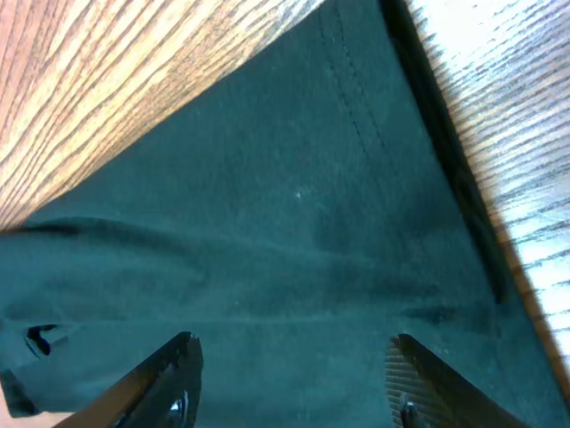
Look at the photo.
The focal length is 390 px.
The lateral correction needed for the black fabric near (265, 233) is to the left.
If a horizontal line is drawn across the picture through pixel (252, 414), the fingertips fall above it.
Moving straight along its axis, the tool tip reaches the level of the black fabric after 3.1 in.
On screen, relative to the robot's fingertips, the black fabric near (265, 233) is higher.
